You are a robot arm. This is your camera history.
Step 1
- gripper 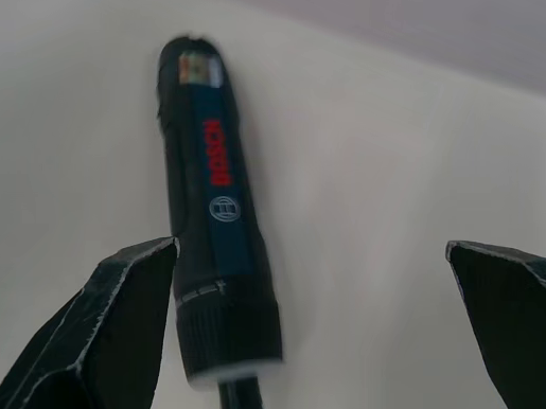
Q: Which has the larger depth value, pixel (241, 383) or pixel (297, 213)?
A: Pixel (297, 213)
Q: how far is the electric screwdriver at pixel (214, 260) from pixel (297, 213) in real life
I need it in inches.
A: 2.2in
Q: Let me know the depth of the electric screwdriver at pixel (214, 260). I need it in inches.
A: 5.7in
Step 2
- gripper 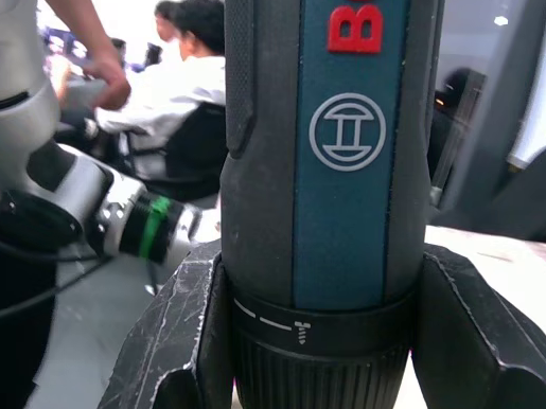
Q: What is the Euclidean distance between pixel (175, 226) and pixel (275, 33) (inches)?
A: 10.9in
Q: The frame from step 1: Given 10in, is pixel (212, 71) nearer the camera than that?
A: Yes
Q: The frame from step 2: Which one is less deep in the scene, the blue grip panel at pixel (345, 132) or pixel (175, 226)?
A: The blue grip panel at pixel (345, 132)
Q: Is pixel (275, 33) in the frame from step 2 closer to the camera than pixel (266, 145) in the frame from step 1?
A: Yes
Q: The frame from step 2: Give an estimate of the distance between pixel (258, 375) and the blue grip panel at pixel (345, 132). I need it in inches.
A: 1.9in
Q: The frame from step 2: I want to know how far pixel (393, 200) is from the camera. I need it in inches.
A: 2.7in
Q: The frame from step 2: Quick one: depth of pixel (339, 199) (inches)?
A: 2.6in
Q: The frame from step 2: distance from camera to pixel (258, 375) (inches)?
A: 3.1in
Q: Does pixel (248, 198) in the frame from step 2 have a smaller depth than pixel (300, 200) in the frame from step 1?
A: Yes
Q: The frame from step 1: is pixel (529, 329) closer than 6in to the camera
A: Yes
